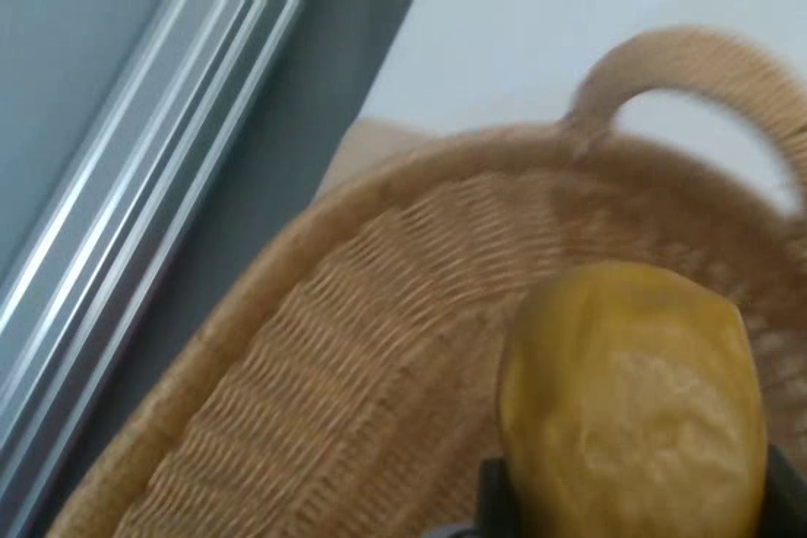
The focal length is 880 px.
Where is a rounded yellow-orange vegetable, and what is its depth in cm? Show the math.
Location: (635, 432)
Edges: (505, 448), (765, 448)
Apparent size = 765 − 505 = 260 px
Real size ≈ 4.7 cm
Distance = focal length × real size / apparent size = 880 × 4.7 / 260 = 15.9 cm
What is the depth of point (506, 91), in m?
0.43
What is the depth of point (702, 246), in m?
0.35
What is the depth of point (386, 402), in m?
0.39
